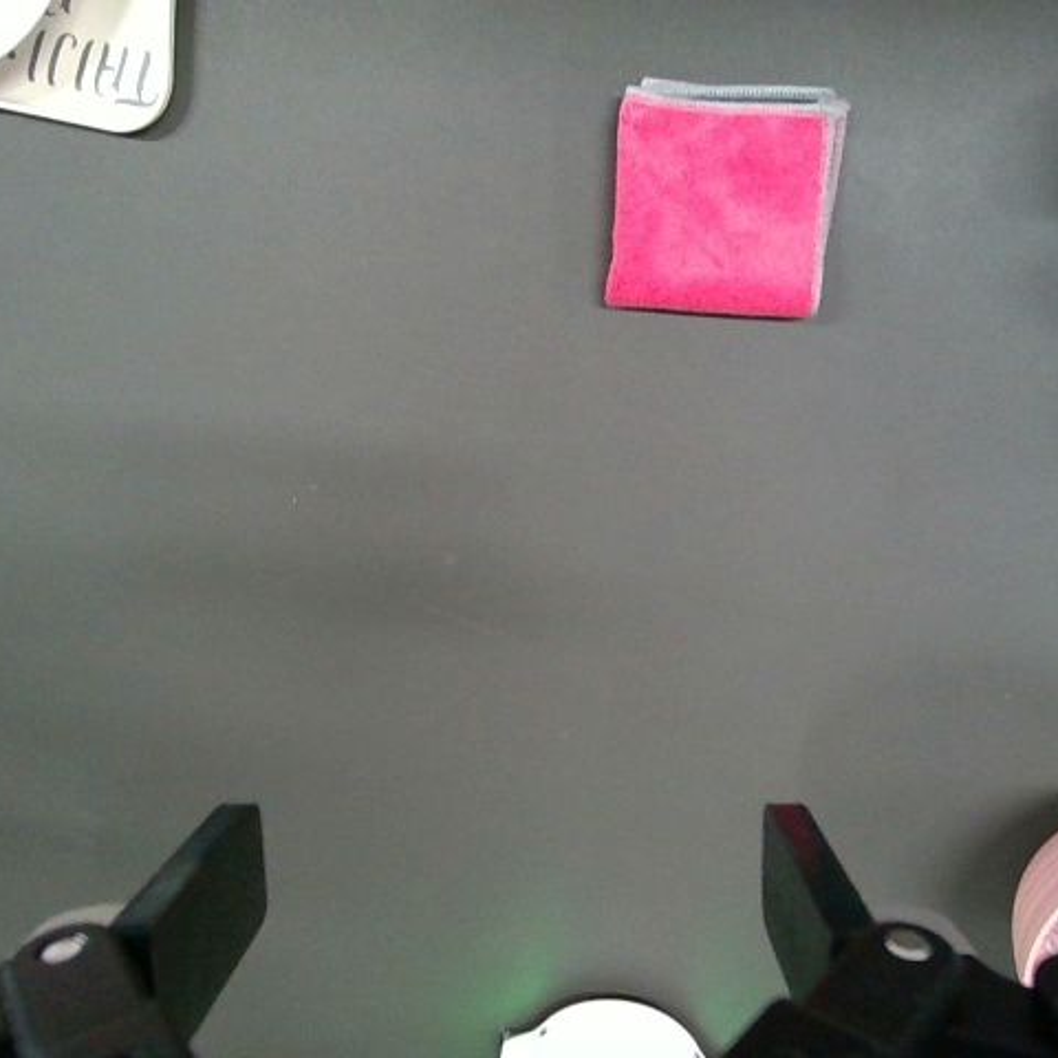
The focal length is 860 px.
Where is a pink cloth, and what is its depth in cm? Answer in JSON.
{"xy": [726, 170], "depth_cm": 46.5}
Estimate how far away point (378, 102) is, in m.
0.49
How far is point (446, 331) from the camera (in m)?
0.53
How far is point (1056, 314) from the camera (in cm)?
48.6
